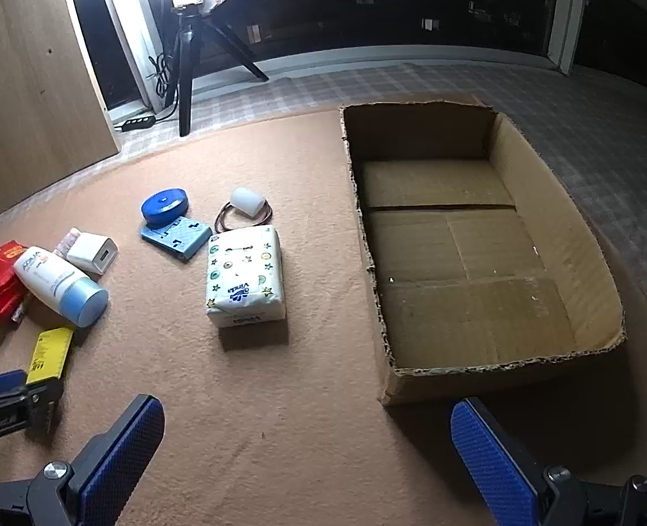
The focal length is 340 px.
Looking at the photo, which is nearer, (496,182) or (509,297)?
(509,297)

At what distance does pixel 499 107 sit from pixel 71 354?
641 millimetres

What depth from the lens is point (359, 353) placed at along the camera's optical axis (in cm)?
23.7

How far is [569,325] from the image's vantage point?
22.3cm

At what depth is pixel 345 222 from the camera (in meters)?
0.310

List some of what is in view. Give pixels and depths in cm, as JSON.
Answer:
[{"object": "open brown cardboard box", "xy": [488, 259], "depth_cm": 27.0}, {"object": "patterned white tissue pack", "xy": [245, 275], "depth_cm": 24.8}]

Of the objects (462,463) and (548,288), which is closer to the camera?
(462,463)

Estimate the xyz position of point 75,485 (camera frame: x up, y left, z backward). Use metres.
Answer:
(-0.049, 0.056, -0.050)

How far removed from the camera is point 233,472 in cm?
19.1

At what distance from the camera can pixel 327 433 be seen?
20.5 centimetres

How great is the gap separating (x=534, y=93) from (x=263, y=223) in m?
0.565

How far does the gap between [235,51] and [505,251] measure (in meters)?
0.473

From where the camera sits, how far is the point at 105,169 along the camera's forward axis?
0.420 meters

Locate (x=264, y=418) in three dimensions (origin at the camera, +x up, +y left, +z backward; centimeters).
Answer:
(-10.4, 3.9, -21.3)

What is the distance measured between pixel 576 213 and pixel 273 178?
0.290m

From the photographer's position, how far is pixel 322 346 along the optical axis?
9.52 inches

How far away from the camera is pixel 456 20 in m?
0.528

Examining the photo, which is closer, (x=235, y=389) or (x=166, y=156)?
(x=235, y=389)
